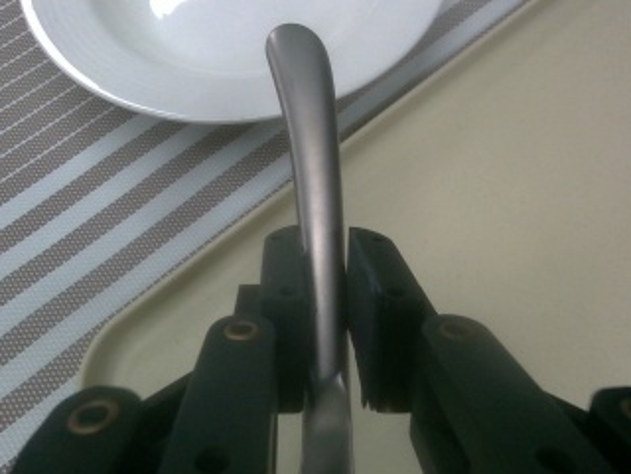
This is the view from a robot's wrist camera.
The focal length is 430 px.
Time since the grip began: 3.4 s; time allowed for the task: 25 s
Identify the one closer to the camera: the metal utensil at column 314, row 166 or the surface at column 555, row 113. Answer: the metal utensil at column 314, row 166
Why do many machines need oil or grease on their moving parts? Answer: It reduces friction and wear where the parts rub together.
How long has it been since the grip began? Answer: 3.4 seconds
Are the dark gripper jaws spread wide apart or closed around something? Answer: The jaws are closed around a long, thin object.
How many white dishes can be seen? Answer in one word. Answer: One
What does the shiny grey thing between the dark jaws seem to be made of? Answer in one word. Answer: Metal
